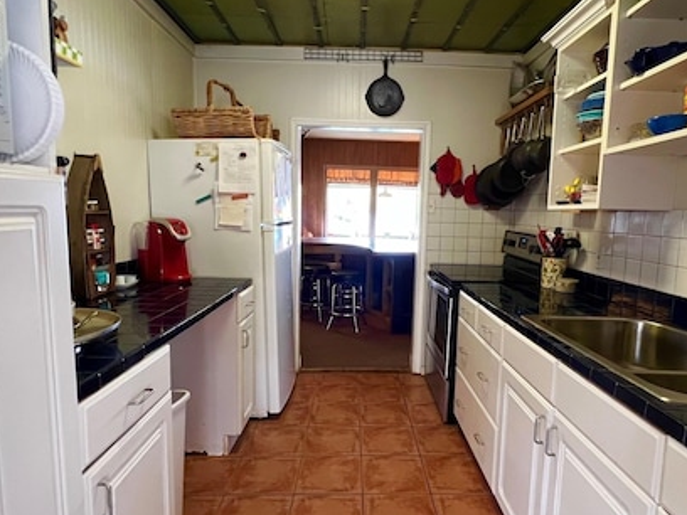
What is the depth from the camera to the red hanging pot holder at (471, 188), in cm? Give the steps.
Edges: (474, 165), (476, 206)
Actual size across the line of sight ≈ 31.0 cm
Size in the image = √((476 − 474)² + (206 − 165)²) = 41 px
Focal length ≈ 450 px
Depth = focal length × actual size / size in the image = 450 × 31.0 / 41 = 340.2 cm
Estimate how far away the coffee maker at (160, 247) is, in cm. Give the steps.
Edges: (163, 217), (163, 283)
Actual size across the line of sight ≈ 34.3 cm
Size in the image = 283 − 217 = 66 px
Depth = focal length × actual size / size in the image = 450 × 34.3 / 66 = 233.9 cm
